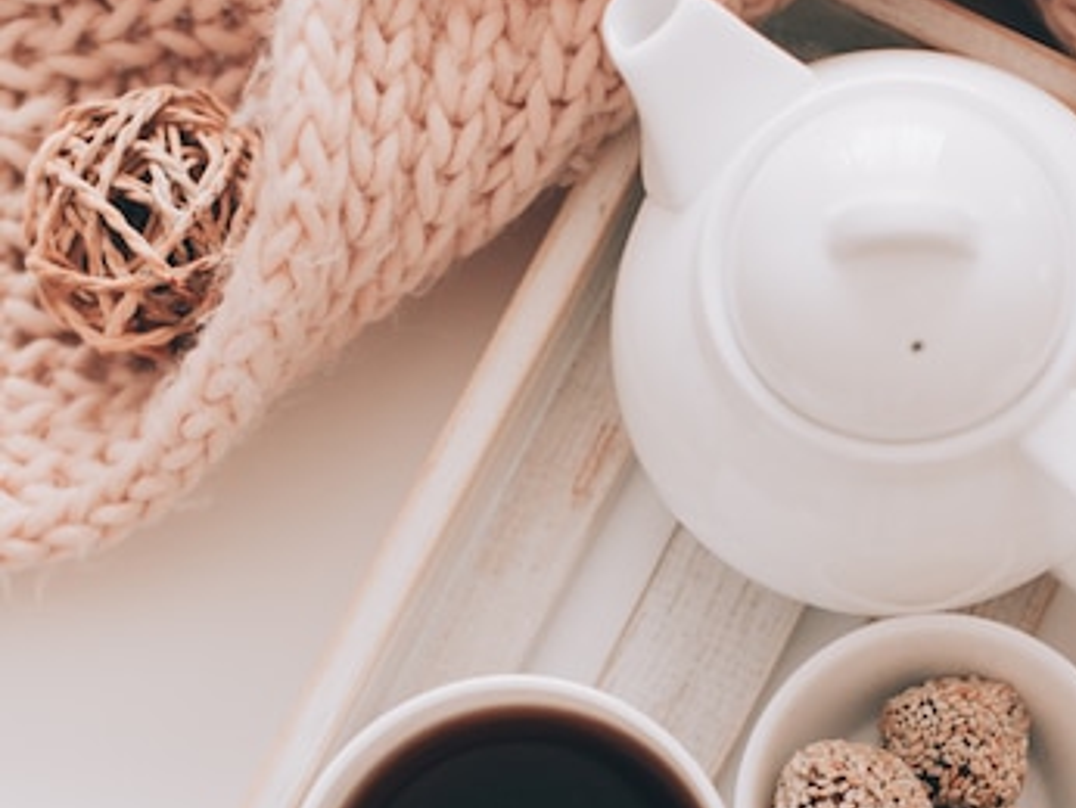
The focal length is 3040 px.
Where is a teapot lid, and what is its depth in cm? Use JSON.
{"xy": [900, 259], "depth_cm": 59.1}
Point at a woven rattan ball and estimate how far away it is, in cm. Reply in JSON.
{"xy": [138, 215], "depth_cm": 70.0}
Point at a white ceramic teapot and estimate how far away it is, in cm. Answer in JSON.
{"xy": [890, 327], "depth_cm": 59.7}
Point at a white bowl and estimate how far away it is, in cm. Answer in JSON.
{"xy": [1052, 794], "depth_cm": 69.3}
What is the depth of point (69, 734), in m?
0.730
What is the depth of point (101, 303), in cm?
69.7
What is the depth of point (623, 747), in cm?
66.4
